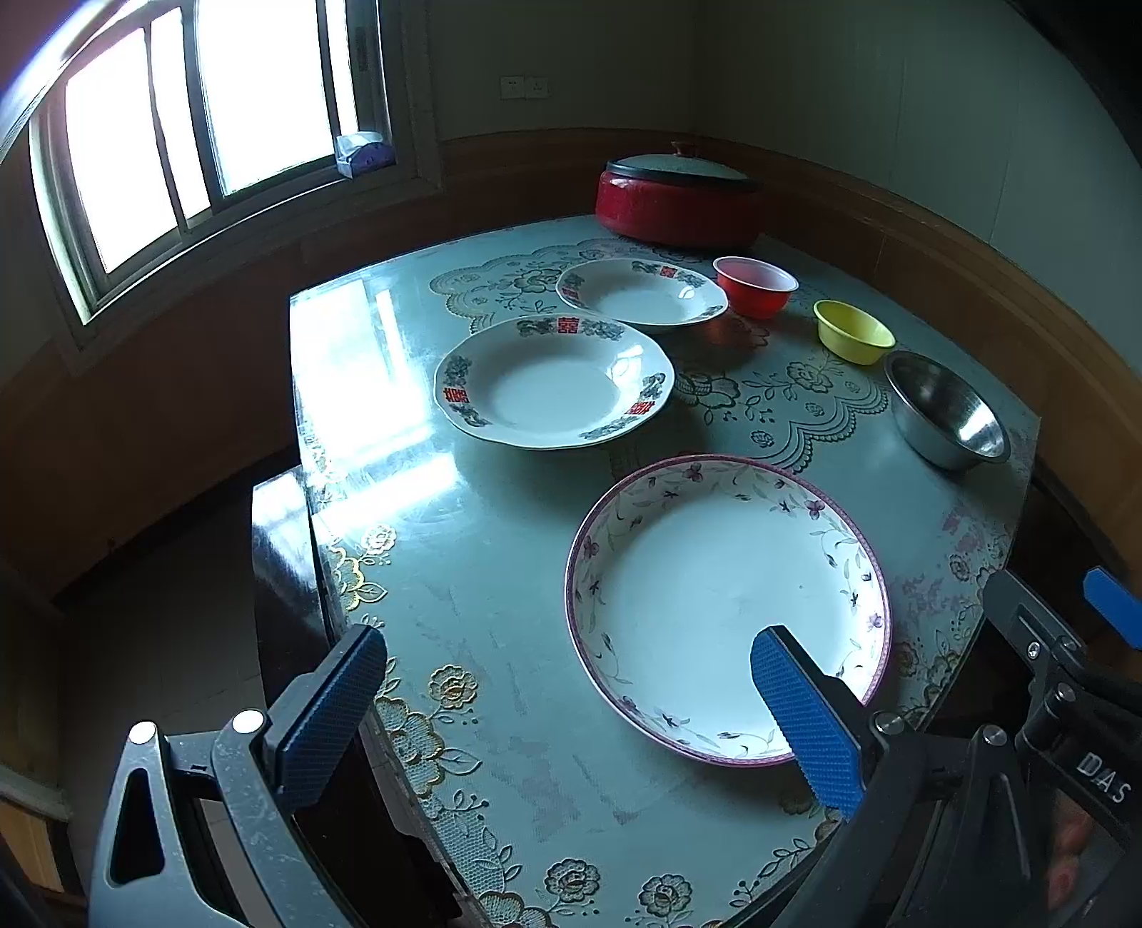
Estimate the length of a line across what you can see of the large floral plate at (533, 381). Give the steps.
True size ≈ 19.7 cm
Edges: (435, 381), (673, 381)
Size in the image = 673 - 435 = 238 px
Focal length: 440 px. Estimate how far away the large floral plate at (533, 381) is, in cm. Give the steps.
Distance from the camera = focal length × true size / size in the image = 440 × 19.7 / 238 = 36.4 cm
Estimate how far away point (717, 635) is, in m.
0.237
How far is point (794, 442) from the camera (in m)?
0.349
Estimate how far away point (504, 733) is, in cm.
21.1
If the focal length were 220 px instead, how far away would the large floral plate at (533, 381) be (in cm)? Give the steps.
Distance from the camera = focal length × true size / size in the image = 220 × 19.7 / 238 = 18.2 cm
